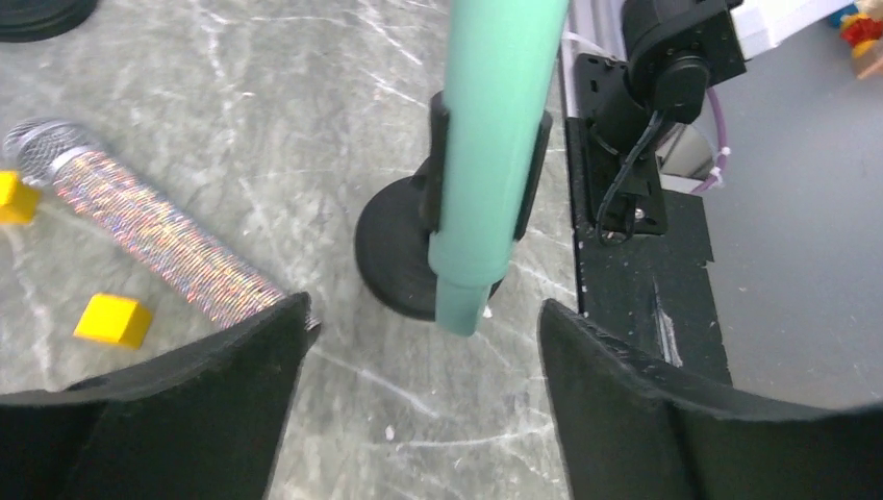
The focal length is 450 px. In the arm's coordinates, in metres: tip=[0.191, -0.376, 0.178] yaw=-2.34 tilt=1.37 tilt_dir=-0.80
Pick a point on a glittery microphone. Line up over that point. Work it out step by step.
Glittery microphone: at (66, 164)
Where the gripper would land: (392, 394)
Offset right in the picture: about -0.212 m
Offset up in the picture: about 0.118 m
Picture right, in the arm's axes = (cos(yaw), sin(yaw)) = (cos(-2.34), sin(-2.34)) = (-0.696, -0.718)
Picture up, in the arm's axes = (-sin(yaw), cos(yaw)) = (0.718, -0.696)
Move = offset right * picture right + offset up * picture up = -0.212 * (-0.696, -0.718) + 0.118 * (0.718, -0.696) = (0.232, 0.070) m
New position = tip + move = (0.191, -0.376) + (0.232, 0.070) = (0.423, -0.306) m
Length of the move = sqrt(0.232^2 + 0.070^2) = 0.242 m
Already lined up (within 0.02 m)? 0.242 >= 0.02, so no
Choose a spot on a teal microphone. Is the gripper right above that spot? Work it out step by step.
Teal microphone: at (504, 33)
Where the gripper would land: (392, 394)
Offset right in the picture: about 0.012 m
Offset up in the picture: about 0.052 m
Picture right, in the arm's axes = (cos(yaw), sin(yaw)) = (cos(-2.34), sin(-2.34)) = (-0.696, -0.718)
Picture up, in the arm's axes = (-sin(yaw), cos(yaw)) = (0.718, -0.696)
Move = offset right * picture right + offset up * picture up = 0.012 * (-0.696, -0.718) + 0.052 * (0.718, -0.696) = (0.029, -0.045) m
New position = tip + move = (0.191, -0.376) + (0.029, -0.045) = (0.220, -0.421) m
Length of the move = sqrt(0.029^2 + (-0.045)^2) = 0.054 m
Lined up (within 0.02 m)? 0.054 >= 0.02, so no
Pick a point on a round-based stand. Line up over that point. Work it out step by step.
Round-based stand: at (400, 278)
Where the gripper would land: (392, 394)
Offset right in the picture: about 0.000 m
Offset up in the picture: about 0.075 m
Picture right, in the arm's axes = (cos(yaw), sin(yaw)) = (cos(-2.34), sin(-2.34)) = (-0.696, -0.718)
Picture up, in the arm's axes = (-sin(yaw), cos(yaw)) = (0.718, -0.696)
Move = offset right * picture right + offset up * picture up = 0.000 * (-0.696, -0.718) + 0.075 * (0.718, -0.696) = (0.054, -0.052) m
New position = tip + move = (0.191, -0.376) + (0.054, -0.052) = (0.245, -0.428) m
Length of the move = sqrt(0.054^2 + (-0.052)^2) = 0.075 m
Already lined up (within 0.02 m)? 0.075 >= 0.02, so no
